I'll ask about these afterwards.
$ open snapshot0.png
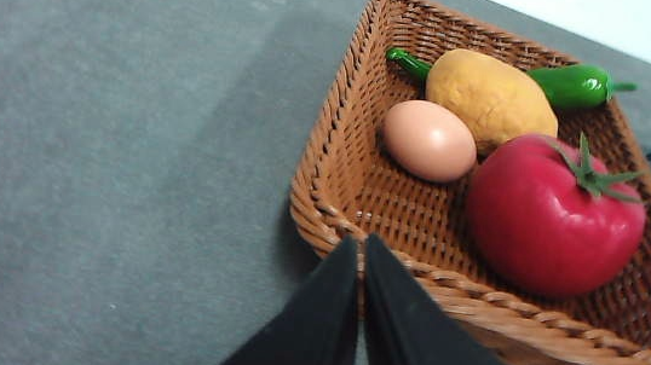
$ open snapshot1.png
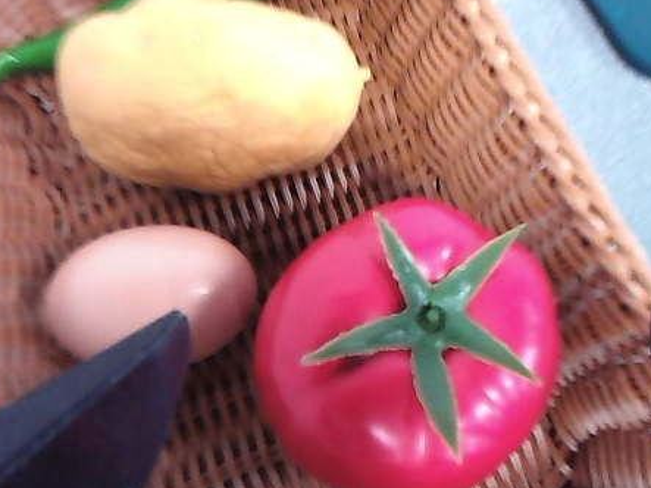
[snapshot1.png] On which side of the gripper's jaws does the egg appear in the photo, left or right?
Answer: left
